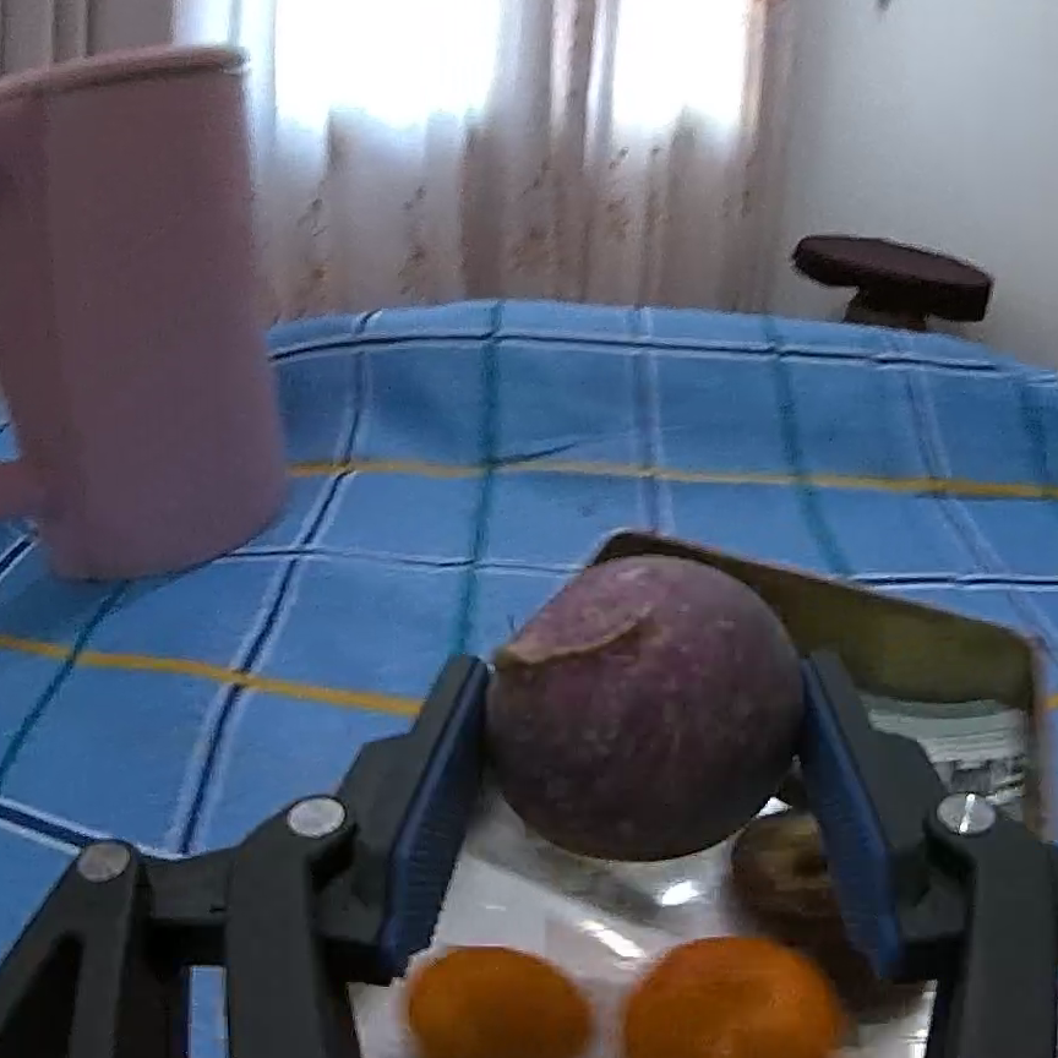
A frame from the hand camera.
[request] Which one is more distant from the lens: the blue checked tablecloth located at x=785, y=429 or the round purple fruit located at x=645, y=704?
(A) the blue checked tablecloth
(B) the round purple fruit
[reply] (A)
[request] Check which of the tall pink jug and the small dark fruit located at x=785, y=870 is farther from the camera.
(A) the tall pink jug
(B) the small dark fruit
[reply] (A)
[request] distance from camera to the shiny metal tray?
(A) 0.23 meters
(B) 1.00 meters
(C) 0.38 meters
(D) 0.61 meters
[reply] (A)
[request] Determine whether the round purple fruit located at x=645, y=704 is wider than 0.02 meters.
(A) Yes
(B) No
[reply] (A)
